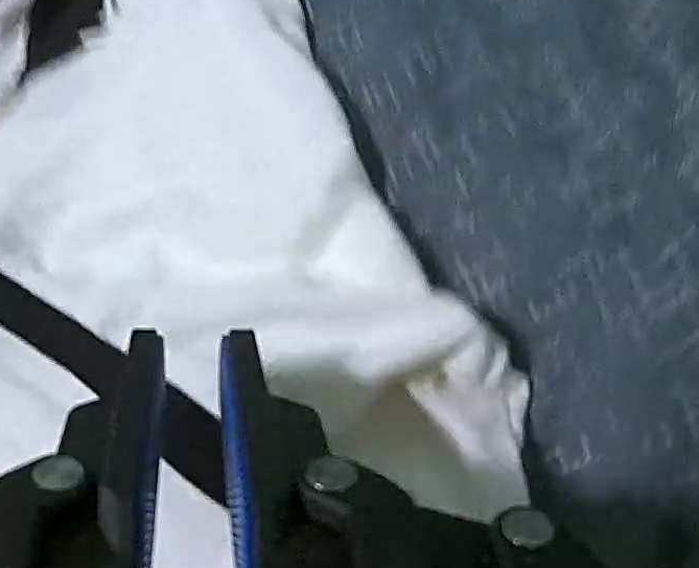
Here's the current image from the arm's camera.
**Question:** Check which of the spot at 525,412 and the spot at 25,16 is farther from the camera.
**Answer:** the spot at 25,16

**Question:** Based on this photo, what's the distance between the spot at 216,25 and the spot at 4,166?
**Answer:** 117 millimetres

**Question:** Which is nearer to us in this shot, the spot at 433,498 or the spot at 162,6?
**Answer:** the spot at 433,498

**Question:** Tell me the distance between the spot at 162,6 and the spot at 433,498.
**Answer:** 212 millimetres

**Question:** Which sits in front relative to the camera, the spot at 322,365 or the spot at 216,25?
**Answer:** the spot at 322,365

